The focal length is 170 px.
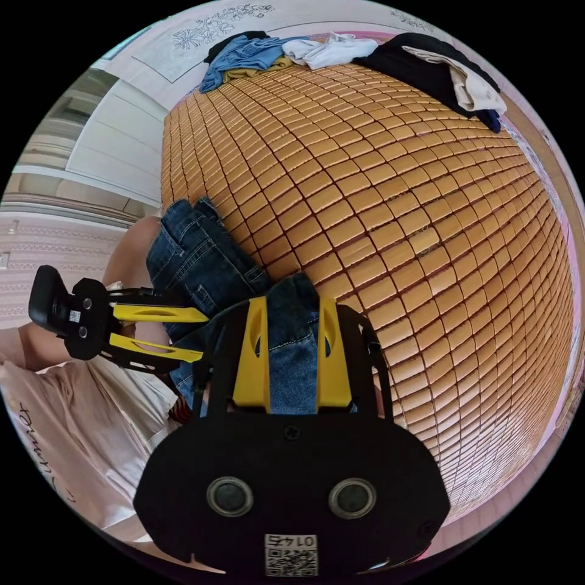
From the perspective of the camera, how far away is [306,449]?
39mm

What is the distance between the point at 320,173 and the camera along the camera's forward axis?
152 millimetres

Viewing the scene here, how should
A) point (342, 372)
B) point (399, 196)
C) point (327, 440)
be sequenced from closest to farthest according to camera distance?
point (327, 440) < point (342, 372) < point (399, 196)

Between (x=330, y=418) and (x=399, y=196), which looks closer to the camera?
(x=330, y=418)

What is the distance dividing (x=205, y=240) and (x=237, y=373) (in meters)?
0.142

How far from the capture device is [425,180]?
0.123 metres

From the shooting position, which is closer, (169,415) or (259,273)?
(259,273)

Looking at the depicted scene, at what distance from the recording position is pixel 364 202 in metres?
0.143

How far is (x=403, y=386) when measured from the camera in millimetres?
140

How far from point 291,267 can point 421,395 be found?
197 millimetres

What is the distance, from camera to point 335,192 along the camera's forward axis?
15.0cm

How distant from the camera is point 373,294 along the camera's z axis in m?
0.146

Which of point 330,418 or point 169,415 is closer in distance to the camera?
point 330,418

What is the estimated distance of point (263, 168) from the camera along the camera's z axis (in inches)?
6.68

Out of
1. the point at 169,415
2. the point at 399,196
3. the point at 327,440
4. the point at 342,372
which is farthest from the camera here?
the point at 169,415

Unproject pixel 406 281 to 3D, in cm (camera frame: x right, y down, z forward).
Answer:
(10.4, -1.6, 13.7)

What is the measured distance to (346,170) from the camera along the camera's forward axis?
0.145 meters

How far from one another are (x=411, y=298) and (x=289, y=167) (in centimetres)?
19.2

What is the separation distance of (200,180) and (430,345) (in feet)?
1.210

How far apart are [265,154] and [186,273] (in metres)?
0.177

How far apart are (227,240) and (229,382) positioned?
14.2 cm

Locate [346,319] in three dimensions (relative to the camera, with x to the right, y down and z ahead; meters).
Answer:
(0.029, 0.012, 0.094)

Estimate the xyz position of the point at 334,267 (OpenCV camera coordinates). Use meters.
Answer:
(0.037, -0.029, 0.154)
